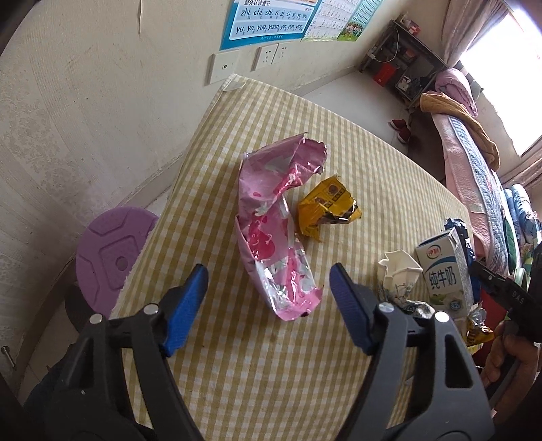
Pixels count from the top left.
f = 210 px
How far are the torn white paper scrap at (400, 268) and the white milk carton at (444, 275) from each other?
0.093 metres

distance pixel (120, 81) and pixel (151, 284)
0.329 metres

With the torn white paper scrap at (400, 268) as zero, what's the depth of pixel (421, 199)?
0.104 metres

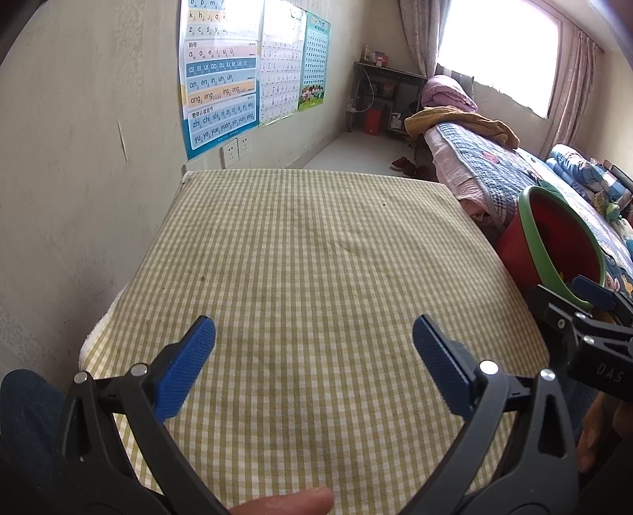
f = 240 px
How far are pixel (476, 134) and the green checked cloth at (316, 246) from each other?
1.341 metres

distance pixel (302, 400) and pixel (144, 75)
0.664 metres

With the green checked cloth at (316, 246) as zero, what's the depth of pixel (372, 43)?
1.527 metres

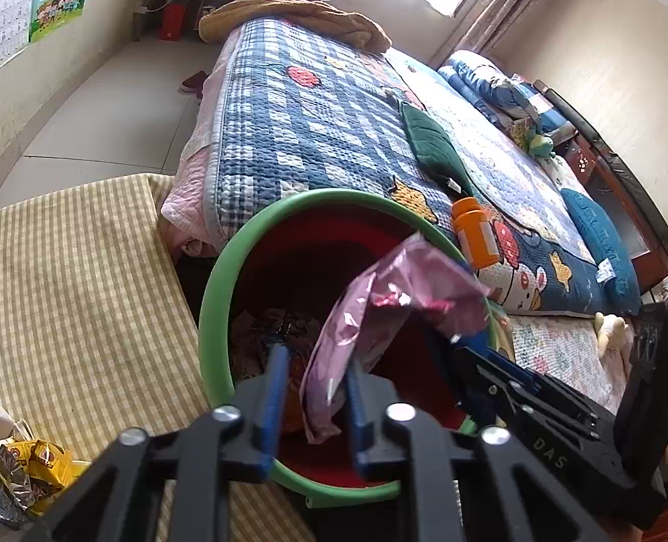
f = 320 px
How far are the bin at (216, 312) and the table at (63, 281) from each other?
0.187 metres

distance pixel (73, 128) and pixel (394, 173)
1.202 metres

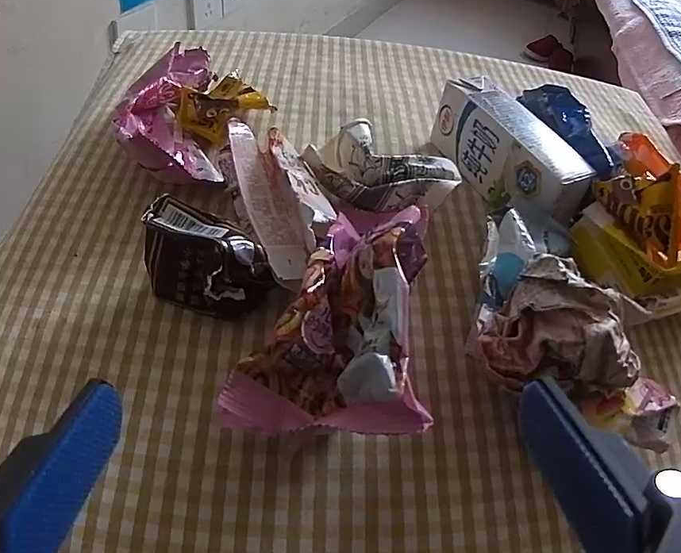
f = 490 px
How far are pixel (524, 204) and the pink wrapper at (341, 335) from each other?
0.146 metres

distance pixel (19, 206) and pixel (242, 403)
0.584 metres

